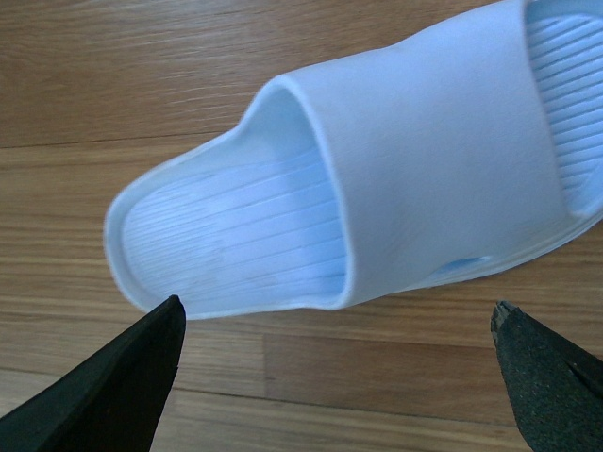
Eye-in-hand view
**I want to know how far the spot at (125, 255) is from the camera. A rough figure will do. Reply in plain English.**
That's 7 inches.

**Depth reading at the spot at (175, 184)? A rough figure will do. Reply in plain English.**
Depth: 7 inches.

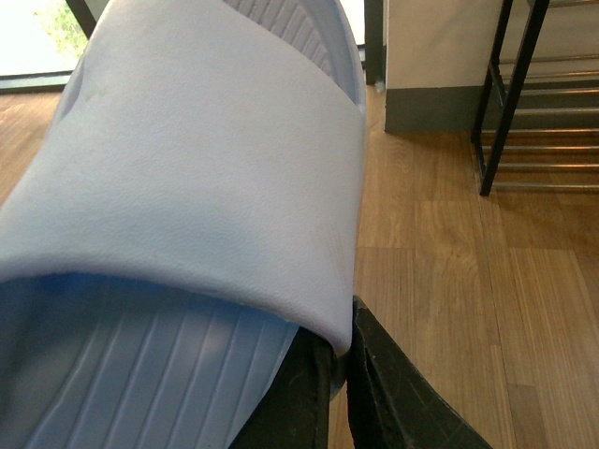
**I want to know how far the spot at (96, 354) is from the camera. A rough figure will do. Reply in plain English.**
That's 4 inches.

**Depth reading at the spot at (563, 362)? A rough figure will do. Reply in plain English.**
Depth: 21 inches.

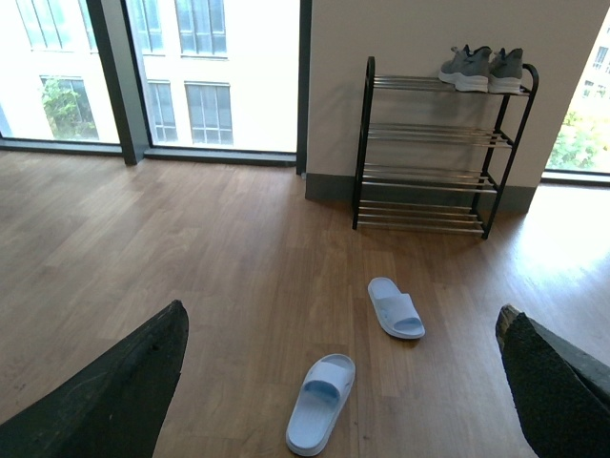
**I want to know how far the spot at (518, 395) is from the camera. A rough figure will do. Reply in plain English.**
That's 3 inches.

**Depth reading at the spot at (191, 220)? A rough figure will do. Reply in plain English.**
Depth: 50 inches.

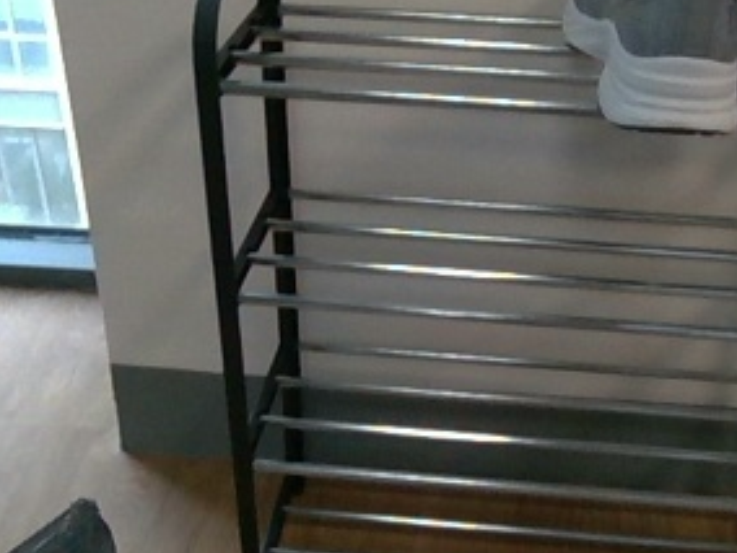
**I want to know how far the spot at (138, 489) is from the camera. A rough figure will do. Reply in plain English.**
That's 41 inches.

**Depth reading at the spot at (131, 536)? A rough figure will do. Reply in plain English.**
Depth: 39 inches.

